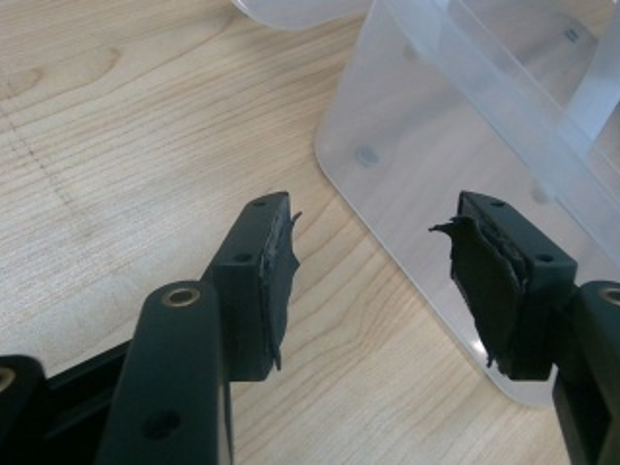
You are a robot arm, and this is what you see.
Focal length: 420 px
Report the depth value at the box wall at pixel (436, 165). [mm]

150 mm

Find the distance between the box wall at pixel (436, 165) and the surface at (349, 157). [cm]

4.5 cm

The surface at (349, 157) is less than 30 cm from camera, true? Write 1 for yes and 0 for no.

1

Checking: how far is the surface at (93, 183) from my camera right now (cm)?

17.7 cm

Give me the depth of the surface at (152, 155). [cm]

18.8 cm

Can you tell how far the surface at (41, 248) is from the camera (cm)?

16.1 cm

